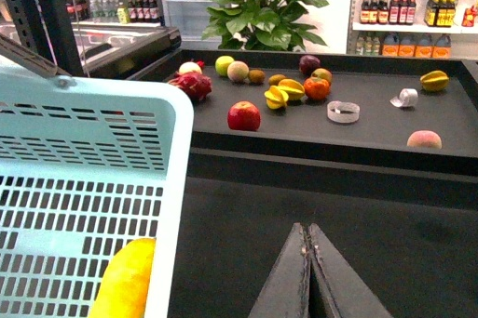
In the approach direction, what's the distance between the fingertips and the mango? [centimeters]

Approx. 21.5 centimeters

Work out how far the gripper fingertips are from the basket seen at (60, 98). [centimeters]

Approx. 35.6 centimeters

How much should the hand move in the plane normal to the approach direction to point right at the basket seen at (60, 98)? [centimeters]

Left by 21.7 centimeters, down by 7.1 centimeters

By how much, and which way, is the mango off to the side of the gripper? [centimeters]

Left by 17.8 centimeters

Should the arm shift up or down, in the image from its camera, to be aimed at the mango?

Down

